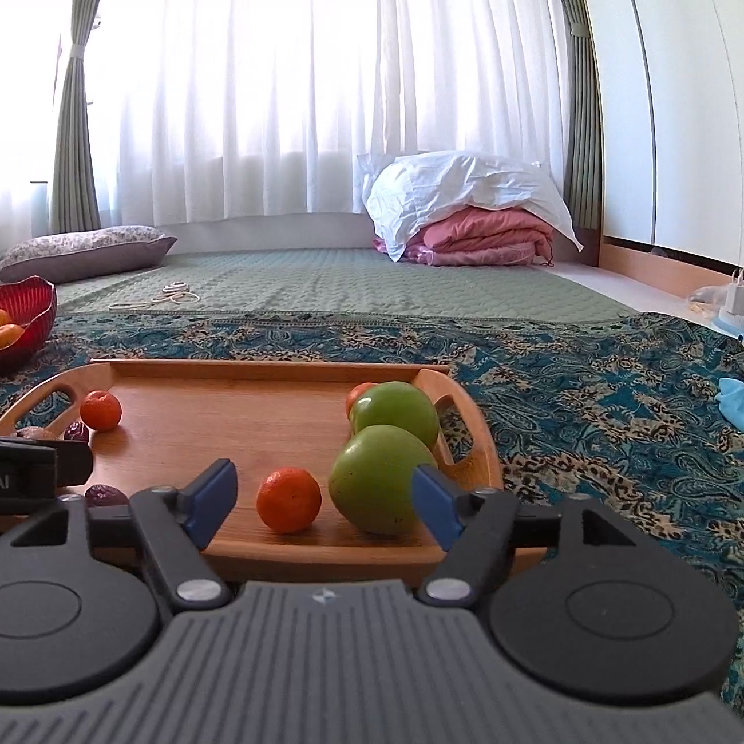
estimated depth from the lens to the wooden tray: 14 inches
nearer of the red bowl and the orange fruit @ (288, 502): the orange fruit
